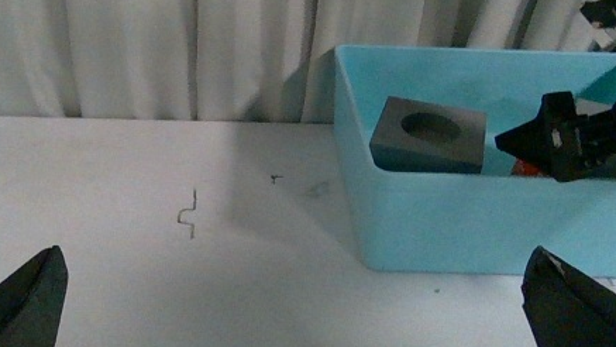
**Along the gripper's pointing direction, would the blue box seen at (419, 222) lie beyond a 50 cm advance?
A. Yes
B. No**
B. No

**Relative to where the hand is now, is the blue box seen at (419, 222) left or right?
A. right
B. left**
A. right

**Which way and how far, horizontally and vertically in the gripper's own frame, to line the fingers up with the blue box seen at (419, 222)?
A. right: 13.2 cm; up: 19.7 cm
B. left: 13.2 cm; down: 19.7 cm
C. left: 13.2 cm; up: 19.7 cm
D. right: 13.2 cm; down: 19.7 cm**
D. right: 13.2 cm; down: 19.7 cm

